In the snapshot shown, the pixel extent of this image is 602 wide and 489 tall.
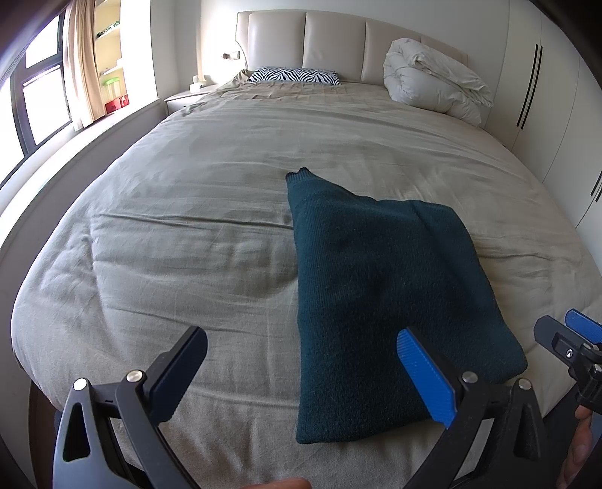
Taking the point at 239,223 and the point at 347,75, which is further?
the point at 347,75

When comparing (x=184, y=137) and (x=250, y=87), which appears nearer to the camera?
(x=184, y=137)

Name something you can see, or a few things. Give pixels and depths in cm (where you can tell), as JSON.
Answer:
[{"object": "bed", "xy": [188, 233], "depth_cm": 25.8}, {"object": "padded headboard", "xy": [338, 41]}, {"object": "dark teal knitted garment", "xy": [383, 301], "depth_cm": 17.4}, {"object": "rolled white duvet", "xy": [432, 79]}, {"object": "zebra-print pillow", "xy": [293, 74], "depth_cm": 114.5}]

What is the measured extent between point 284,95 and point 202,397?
1078mm

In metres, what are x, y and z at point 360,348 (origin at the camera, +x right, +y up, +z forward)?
(0.041, -0.063, 0.150)

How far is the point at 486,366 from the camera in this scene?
13.9 centimetres

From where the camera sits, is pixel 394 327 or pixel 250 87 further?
pixel 250 87

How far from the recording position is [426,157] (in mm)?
474

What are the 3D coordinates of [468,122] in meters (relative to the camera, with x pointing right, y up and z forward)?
(1.029, 0.851, 0.949)

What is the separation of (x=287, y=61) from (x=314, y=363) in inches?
75.31

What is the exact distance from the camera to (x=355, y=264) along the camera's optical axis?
7.44 inches

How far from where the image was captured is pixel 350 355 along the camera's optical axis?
0.15 m

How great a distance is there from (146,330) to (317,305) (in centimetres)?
16.6

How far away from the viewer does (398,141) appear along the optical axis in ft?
1.69

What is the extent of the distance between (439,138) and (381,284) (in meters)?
0.72

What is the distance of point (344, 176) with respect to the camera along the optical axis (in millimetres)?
370

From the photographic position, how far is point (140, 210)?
0.28m

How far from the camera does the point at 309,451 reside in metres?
0.13
